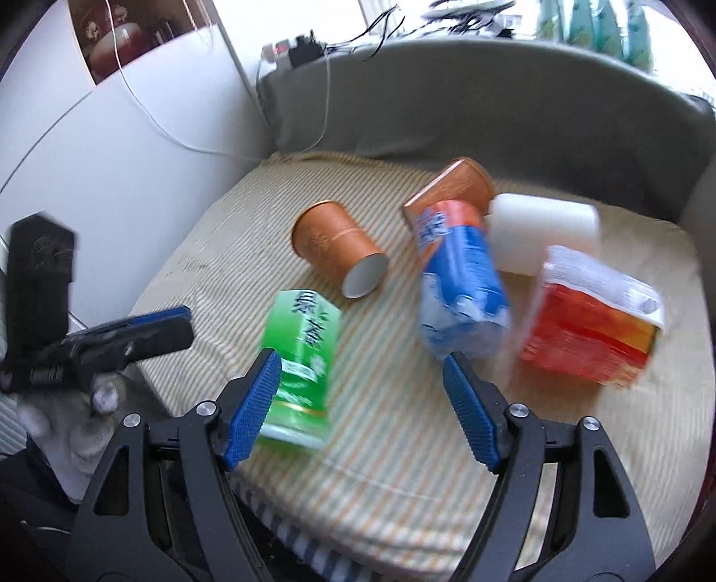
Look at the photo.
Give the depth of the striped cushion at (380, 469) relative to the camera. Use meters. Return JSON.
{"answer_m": 0.158}
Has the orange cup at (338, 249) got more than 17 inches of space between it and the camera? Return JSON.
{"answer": false}
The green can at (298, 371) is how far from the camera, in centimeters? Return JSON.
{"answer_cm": 16.9}
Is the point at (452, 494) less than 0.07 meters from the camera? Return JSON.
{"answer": false}
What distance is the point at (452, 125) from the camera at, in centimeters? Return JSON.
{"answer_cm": 33.8}
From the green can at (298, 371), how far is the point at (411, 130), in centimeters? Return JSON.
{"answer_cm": 38.1}
